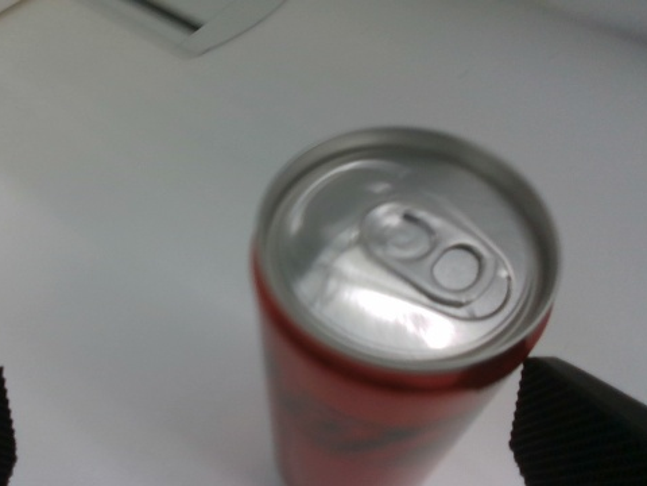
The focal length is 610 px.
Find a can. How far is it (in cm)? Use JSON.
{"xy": [406, 297], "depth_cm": 14.7}
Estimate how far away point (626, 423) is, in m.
0.088
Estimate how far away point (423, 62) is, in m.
0.343
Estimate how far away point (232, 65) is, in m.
0.345
